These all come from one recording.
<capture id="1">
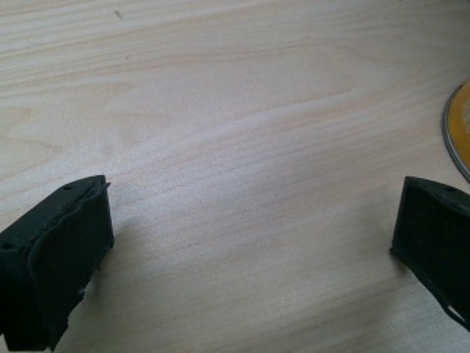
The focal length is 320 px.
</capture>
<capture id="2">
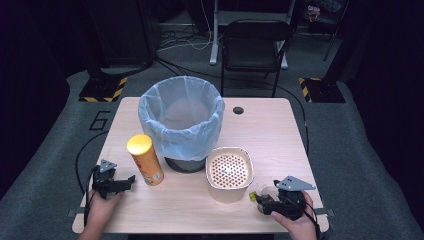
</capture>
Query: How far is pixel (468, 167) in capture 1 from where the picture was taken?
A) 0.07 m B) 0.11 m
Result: B
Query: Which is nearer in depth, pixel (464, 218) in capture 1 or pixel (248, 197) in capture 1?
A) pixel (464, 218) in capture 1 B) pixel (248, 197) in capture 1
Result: A
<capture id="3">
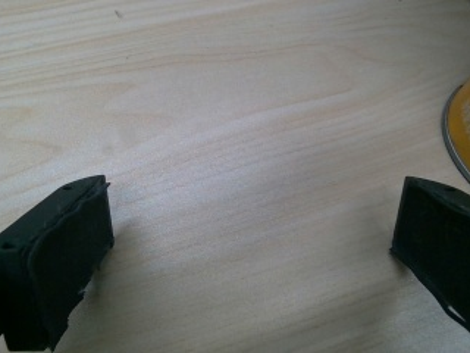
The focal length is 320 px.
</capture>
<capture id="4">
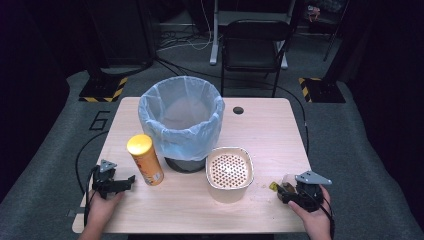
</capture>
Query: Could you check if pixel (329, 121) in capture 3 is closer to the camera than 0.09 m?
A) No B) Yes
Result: A
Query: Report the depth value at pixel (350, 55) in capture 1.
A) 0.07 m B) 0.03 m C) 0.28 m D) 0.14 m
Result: D
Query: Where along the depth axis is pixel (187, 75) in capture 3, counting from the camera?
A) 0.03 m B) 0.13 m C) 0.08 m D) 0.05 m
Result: B
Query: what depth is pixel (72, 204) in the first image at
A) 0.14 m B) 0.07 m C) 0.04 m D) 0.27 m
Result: B
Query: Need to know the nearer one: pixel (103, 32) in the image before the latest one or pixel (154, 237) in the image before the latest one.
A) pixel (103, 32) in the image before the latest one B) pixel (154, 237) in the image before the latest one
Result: B
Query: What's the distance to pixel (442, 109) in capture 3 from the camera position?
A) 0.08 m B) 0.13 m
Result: B
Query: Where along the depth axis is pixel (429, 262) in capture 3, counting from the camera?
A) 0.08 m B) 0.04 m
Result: A
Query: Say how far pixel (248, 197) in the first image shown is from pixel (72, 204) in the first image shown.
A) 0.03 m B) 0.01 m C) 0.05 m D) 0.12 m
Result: C
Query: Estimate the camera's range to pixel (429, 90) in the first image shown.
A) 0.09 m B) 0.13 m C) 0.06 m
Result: B
